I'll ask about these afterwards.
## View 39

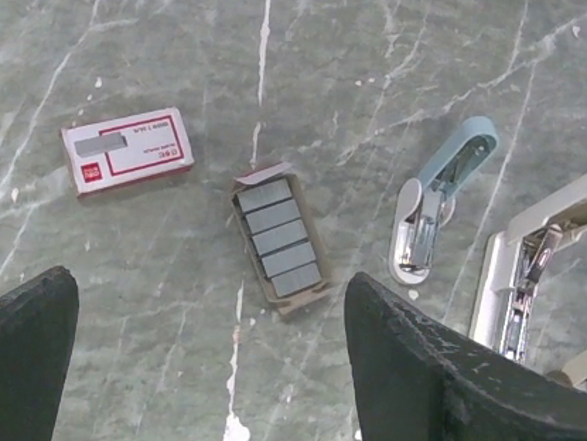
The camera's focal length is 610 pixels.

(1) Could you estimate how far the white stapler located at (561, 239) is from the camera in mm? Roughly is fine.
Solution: around 403 mm
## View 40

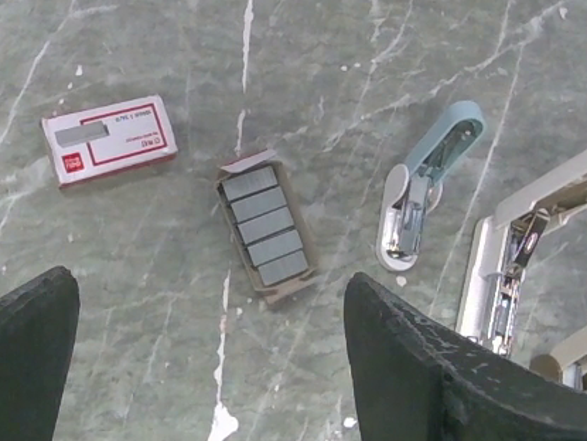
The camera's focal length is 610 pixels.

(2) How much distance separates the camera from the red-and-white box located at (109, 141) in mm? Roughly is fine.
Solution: around 330 mm
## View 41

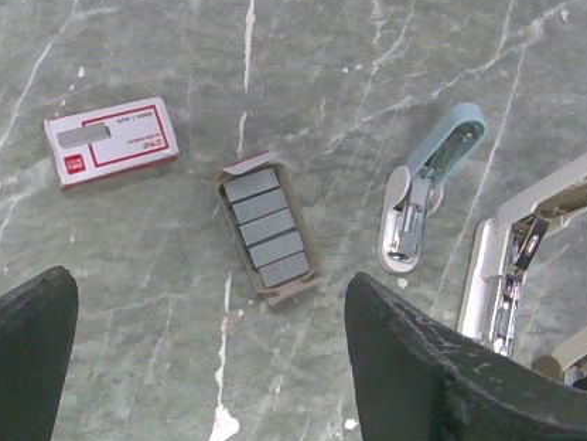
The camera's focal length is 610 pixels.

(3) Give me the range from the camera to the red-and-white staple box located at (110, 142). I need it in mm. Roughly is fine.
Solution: around 330 mm
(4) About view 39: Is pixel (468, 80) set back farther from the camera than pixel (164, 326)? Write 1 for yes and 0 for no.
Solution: 1
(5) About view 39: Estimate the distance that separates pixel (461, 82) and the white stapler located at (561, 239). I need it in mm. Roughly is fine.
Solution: around 132 mm
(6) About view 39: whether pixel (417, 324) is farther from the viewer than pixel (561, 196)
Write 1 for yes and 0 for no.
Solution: 0
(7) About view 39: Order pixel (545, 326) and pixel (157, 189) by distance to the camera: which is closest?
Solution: pixel (157, 189)
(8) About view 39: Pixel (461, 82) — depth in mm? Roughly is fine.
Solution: around 456 mm
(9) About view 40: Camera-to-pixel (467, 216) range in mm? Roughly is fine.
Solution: around 436 mm
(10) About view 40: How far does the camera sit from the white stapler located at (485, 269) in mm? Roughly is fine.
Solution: around 414 mm
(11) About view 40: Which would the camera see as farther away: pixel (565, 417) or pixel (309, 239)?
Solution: pixel (309, 239)
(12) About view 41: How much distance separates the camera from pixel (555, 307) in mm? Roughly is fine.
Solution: around 453 mm
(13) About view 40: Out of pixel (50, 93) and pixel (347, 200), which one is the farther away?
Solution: pixel (347, 200)
